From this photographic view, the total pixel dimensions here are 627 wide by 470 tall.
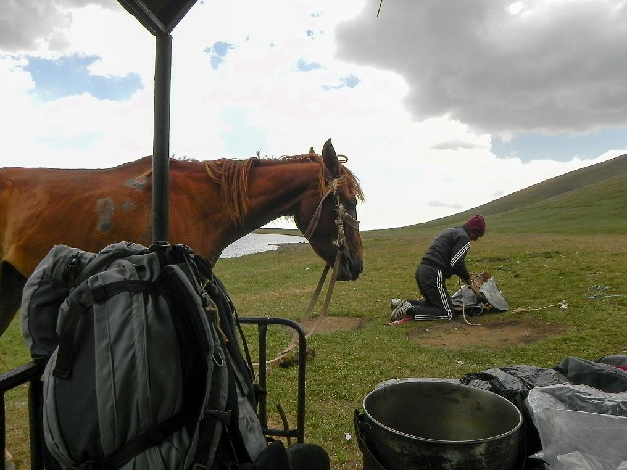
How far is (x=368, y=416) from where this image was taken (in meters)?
1.98

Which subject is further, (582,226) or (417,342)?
(582,226)

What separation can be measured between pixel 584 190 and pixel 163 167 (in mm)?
78511

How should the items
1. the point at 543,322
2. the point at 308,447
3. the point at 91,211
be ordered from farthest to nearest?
the point at 543,322, the point at 91,211, the point at 308,447

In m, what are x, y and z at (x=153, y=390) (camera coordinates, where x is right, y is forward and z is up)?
(-0.53, 1.38, -0.52)

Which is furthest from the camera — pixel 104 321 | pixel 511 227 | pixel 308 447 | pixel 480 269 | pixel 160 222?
pixel 511 227

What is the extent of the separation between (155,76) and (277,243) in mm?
55679

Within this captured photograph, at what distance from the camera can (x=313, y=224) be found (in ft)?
12.4

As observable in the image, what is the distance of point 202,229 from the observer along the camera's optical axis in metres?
3.33

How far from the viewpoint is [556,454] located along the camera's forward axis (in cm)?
193

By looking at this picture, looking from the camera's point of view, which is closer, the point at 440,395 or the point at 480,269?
the point at 440,395

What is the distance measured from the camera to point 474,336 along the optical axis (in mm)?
6758

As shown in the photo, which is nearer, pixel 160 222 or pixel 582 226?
pixel 160 222

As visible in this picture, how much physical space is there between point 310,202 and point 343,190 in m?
0.32

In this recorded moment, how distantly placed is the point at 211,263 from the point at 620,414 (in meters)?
2.80

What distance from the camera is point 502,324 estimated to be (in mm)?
7418

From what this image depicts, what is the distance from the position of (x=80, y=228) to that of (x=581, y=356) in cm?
599

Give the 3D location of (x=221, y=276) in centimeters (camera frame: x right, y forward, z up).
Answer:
(-401, 1814, -182)

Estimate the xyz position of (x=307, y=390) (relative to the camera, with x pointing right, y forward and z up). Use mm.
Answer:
(-69, 4840, -1819)

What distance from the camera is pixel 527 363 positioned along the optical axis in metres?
5.30

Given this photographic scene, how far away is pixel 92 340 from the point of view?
4.50 ft

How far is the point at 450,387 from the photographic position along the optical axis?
245 centimetres

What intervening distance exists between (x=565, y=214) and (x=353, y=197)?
53.3m
